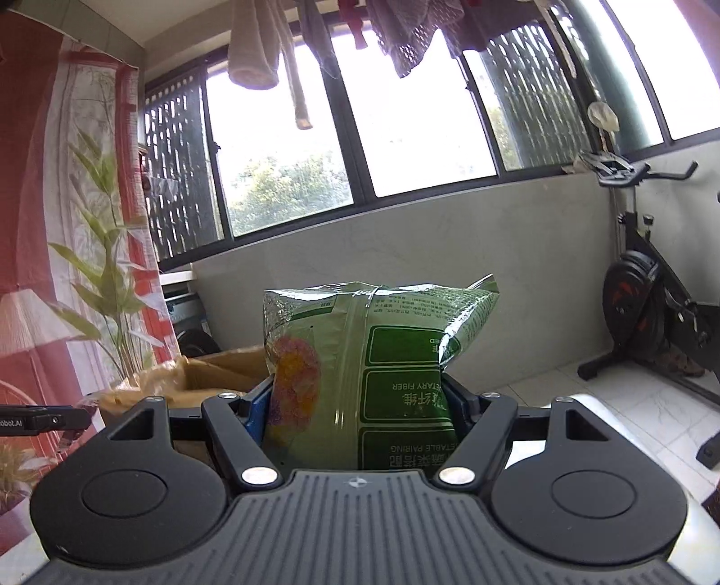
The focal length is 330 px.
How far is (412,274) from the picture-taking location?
1.511 metres

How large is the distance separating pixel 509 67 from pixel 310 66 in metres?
1.192

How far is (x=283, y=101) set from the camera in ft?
5.091

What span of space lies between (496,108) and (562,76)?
25.67 inches

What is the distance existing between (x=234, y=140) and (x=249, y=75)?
2.811 feet

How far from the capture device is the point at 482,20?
94.5 cm

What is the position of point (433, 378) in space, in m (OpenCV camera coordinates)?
(0.024, 0.026, 0.104)

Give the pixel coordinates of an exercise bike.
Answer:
(648, 288)

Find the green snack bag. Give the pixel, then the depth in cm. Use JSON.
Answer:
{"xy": [383, 373], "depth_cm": 10.7}

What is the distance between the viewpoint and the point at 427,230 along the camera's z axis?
1.483 m

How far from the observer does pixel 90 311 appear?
1.993ft

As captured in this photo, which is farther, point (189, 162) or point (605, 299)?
point (189, 162)

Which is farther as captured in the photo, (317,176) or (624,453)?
(317,176)

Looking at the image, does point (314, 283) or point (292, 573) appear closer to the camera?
point (292, 573)

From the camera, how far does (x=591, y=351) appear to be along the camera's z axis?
1507 millimetres

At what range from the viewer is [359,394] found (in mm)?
105

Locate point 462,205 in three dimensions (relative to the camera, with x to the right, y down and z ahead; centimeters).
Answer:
(48.2, -42.4, 146.1)

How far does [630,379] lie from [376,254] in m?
1.347

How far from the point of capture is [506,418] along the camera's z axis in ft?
0.252
